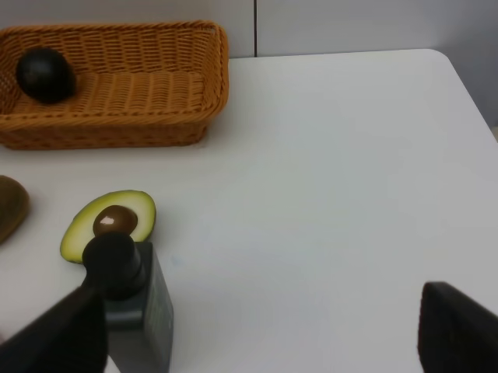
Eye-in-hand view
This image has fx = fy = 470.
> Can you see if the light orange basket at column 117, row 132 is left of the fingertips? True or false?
true
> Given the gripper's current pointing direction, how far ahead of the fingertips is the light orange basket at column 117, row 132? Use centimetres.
39.9 centimetres or so.
